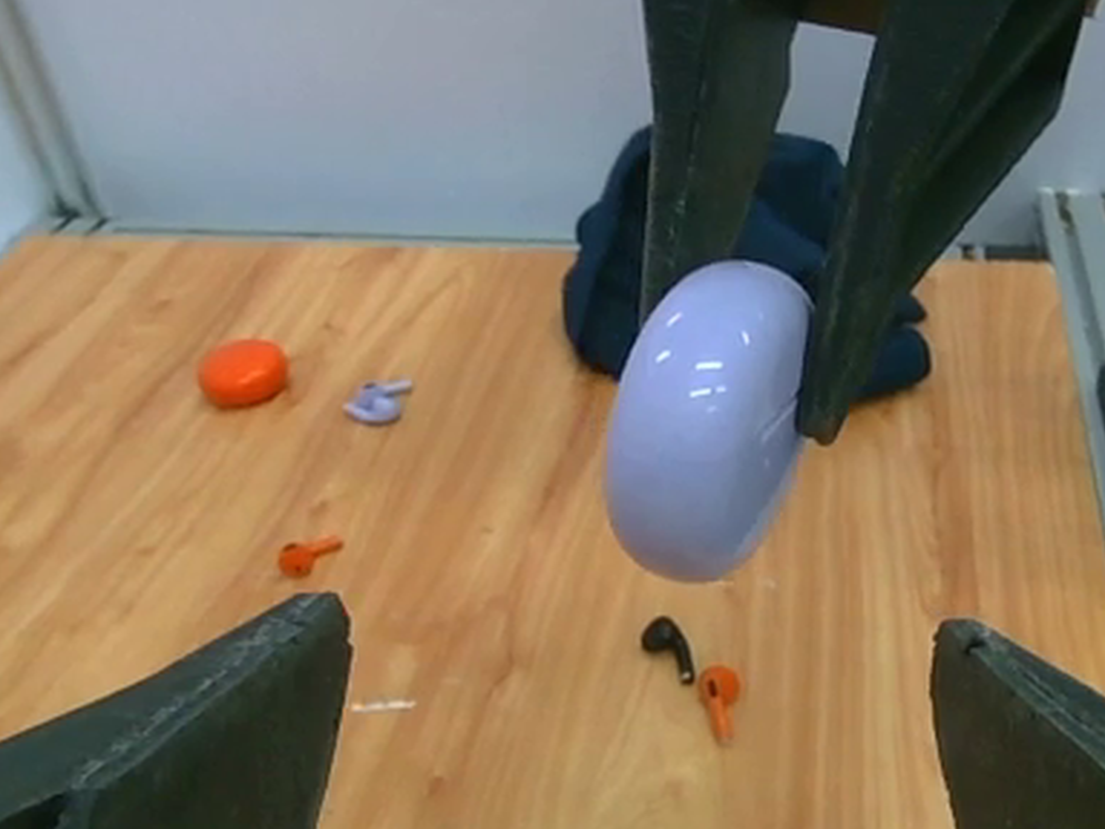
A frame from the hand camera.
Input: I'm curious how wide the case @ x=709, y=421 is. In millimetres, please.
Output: 27 mm
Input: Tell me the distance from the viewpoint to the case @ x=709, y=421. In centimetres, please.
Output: 15.3 cm
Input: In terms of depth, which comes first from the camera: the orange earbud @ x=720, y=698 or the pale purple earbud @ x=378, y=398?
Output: The orange earbud
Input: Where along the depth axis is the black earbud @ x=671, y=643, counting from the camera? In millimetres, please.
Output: 465 mm
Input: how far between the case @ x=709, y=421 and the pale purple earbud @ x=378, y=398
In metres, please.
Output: 0.487 m
